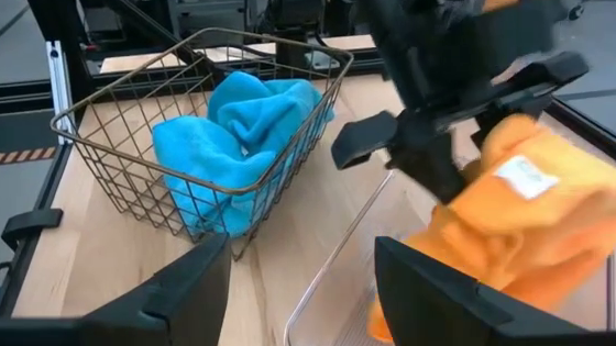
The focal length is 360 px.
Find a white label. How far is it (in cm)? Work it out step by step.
Position in the image: (527, 179)
Endpoints: (515, 190), (535, 166)
Apparent span = √((535 − 515)² + (190 − 166)²) = 31 px
Physical span ≈ 1.8 cm
Distance from the camera = focal length × physical span ÷ apparent span = 360 × 1.8 ÷ 31 = 20.9 cm
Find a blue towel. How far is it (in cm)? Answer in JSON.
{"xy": [221, 148], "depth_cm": 40.7}
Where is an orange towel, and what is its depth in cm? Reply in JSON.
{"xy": [541, 240], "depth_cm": 19.7}
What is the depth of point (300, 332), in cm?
30.4
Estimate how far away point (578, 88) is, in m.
2.155
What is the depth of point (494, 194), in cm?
20.5
